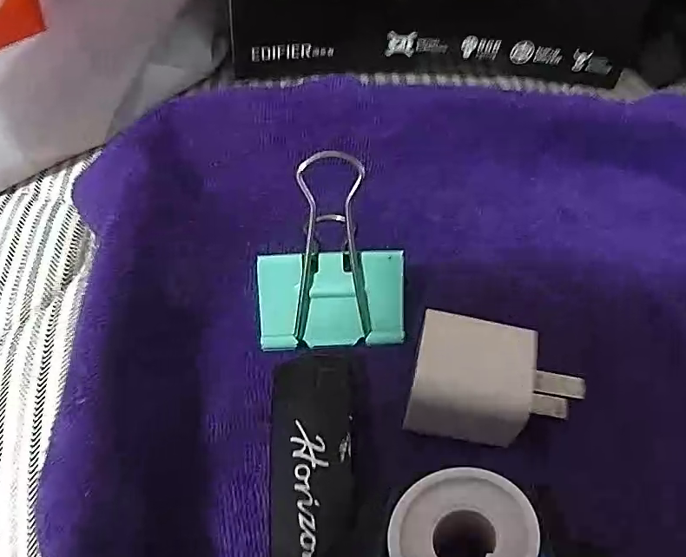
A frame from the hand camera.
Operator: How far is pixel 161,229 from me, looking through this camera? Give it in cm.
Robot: The camera is 15.6cm from pixel 161,229.
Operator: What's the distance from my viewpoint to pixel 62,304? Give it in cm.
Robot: About 17.4cm.
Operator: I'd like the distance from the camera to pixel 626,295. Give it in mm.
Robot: 167mm or so.
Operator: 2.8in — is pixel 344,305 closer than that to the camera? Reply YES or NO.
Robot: NO.
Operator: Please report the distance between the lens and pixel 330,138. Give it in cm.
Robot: Depth: 18.4cm.
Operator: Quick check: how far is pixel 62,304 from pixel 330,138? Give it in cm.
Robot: About 11.1cm.
